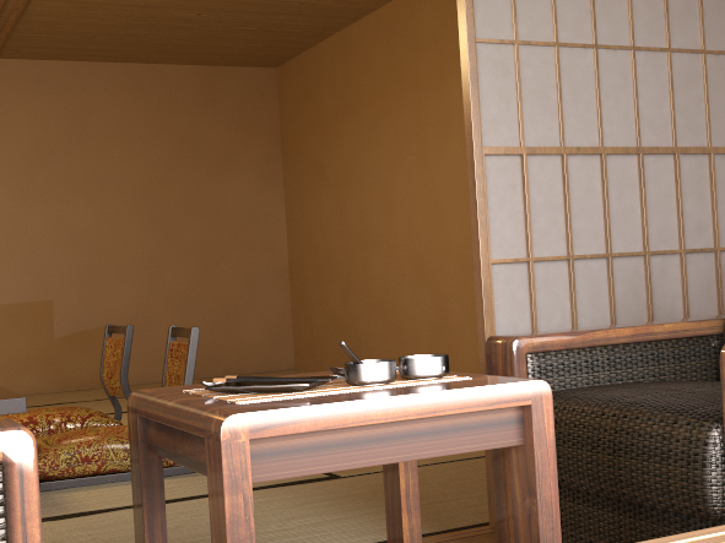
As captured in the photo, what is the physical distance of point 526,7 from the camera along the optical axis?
3929 mm

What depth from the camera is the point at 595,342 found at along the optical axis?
8.18 feet

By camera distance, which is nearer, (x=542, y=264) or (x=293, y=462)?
(x=293, y=462)

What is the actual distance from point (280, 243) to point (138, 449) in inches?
280

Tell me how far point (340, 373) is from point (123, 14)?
570 cm

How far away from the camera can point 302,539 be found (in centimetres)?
287

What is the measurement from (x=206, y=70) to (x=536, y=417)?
7.47 metres

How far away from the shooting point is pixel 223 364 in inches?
344

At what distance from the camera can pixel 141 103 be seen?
8.52 m

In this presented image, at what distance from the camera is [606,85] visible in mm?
4214

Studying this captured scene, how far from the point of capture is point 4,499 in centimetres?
122

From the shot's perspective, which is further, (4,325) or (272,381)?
(4,325)

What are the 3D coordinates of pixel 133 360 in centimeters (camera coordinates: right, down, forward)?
(-177, 69, 841)

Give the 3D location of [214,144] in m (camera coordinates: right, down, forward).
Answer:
(-1.19, -1.02, 8.76)

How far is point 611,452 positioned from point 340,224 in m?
6.04

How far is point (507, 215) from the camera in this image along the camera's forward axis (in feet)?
11.2

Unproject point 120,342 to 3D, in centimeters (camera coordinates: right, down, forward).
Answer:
(-117, 35, 529)

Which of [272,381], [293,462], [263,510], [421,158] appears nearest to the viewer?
[293,462]

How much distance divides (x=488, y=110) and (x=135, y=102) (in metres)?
5.20

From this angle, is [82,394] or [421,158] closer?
[421,158]

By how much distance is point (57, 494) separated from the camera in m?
3.79

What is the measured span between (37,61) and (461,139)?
142 inches

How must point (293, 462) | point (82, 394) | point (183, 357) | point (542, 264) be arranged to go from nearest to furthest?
point (293, 462) < point (542, 264) < point (183, 357) < point (82, 394)
